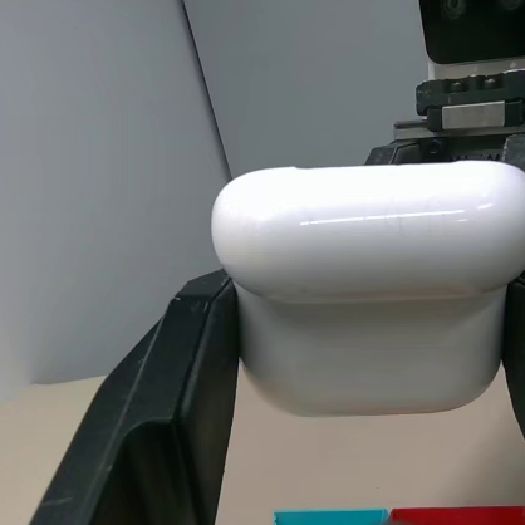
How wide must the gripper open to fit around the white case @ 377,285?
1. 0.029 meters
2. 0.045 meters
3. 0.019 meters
2
